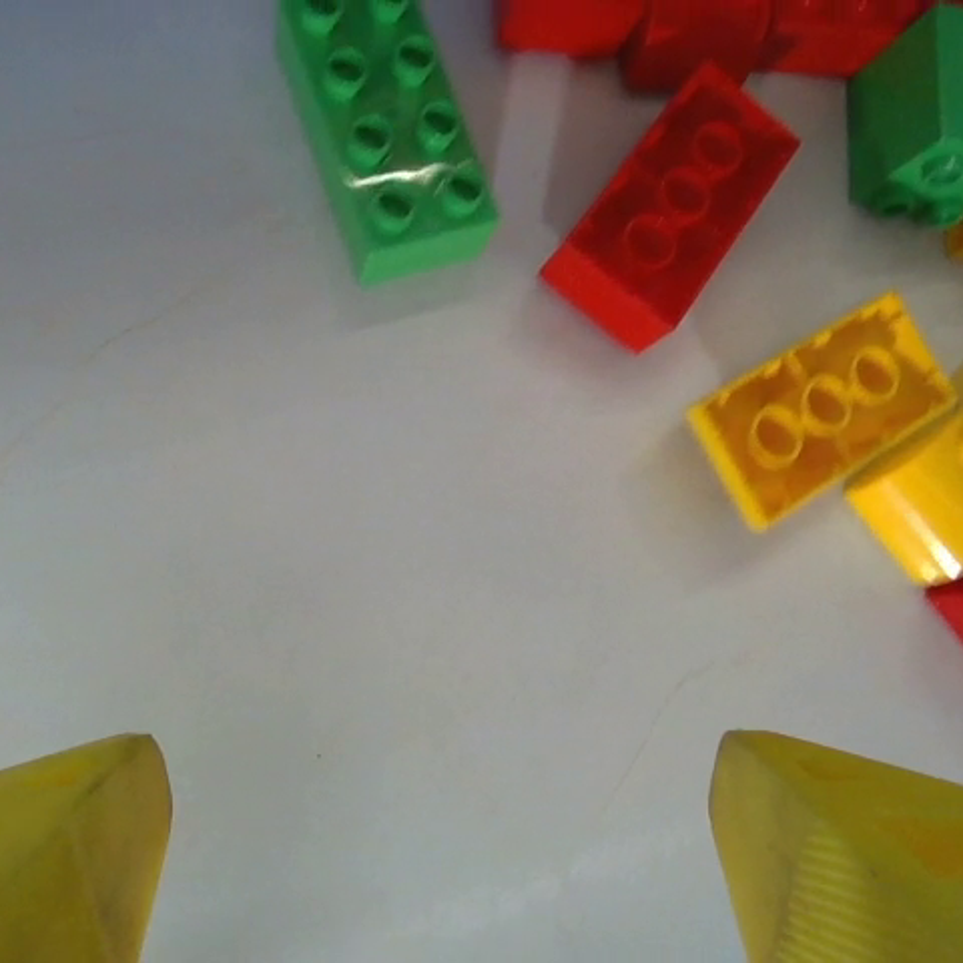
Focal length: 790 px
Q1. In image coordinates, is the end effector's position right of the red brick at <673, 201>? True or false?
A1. false

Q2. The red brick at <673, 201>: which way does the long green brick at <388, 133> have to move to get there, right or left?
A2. right

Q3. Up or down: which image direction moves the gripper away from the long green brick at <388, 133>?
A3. down

